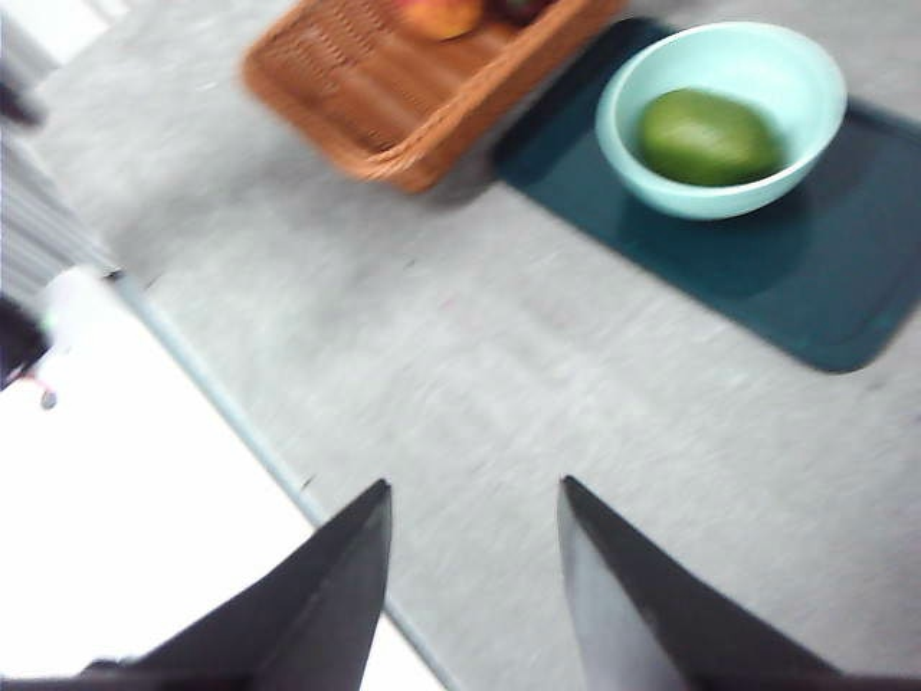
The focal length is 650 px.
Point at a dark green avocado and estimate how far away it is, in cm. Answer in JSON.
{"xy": [705, 136], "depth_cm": 35.2}
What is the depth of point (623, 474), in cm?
34.2
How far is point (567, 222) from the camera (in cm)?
41.6
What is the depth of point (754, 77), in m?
0.38
